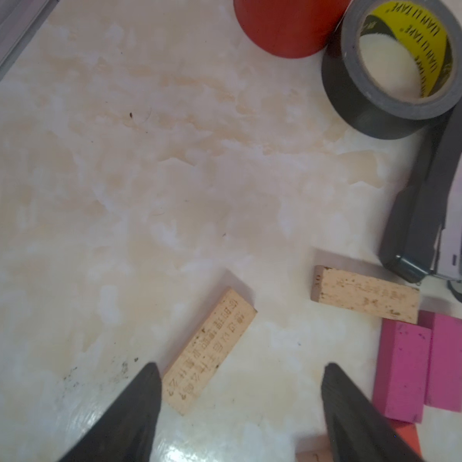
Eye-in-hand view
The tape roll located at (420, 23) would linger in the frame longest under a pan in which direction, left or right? right
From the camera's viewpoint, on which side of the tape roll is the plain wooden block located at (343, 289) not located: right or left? right
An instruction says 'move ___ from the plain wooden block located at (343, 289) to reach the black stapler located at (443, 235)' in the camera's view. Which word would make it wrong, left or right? left
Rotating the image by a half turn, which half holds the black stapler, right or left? left
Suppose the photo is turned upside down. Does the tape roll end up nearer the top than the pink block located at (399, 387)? no
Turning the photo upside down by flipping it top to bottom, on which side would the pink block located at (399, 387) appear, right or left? right
